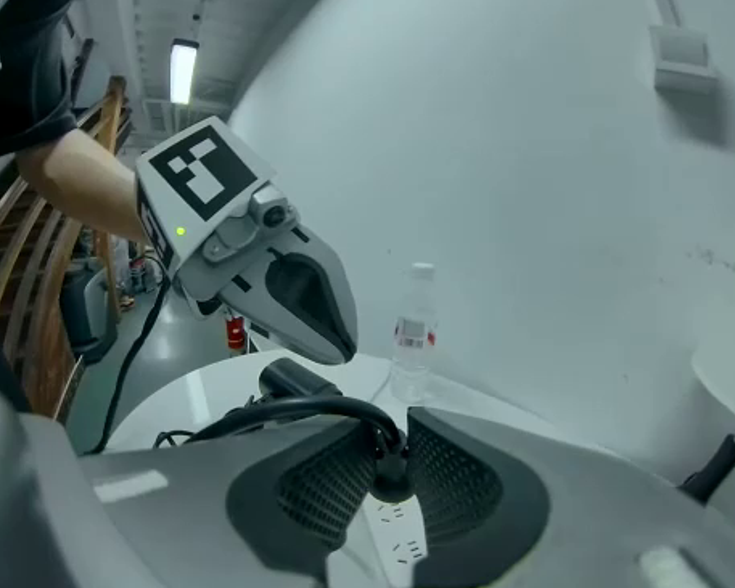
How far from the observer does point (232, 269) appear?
0.503ft

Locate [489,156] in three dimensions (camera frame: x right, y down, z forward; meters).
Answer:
(0.198, -0.230, 0.338)

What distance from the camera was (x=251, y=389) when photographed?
39.0 cm

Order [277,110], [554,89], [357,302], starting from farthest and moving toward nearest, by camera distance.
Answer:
[277,110] → [357,302] → [554,89]

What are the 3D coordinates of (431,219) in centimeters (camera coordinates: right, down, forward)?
(12.3, -14.7, 44.8)

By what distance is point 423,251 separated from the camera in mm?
475

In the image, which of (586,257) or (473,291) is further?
(473,291)

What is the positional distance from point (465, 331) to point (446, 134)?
0.378 metres

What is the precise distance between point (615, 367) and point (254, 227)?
44.8cm

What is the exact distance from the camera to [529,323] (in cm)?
32.7

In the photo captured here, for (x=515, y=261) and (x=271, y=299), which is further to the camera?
(x=515, y=261)

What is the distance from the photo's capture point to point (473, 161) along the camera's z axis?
1.186 feet

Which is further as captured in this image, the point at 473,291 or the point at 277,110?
the point at 277,110

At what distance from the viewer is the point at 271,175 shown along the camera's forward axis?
0.158 meters

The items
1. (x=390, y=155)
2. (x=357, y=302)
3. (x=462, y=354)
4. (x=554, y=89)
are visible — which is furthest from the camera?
(x=357, y=302)

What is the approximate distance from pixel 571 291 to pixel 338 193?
0.633 meters

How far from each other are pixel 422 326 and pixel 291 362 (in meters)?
0.204

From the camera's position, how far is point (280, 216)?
165mm

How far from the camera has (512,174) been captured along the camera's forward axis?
0.315 metres

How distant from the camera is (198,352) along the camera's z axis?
1740 mm

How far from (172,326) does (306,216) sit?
2113 millimetres

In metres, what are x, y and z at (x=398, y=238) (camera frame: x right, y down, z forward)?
(0.066, -0.123, 0.526)

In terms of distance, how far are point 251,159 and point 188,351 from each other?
215.1 cm
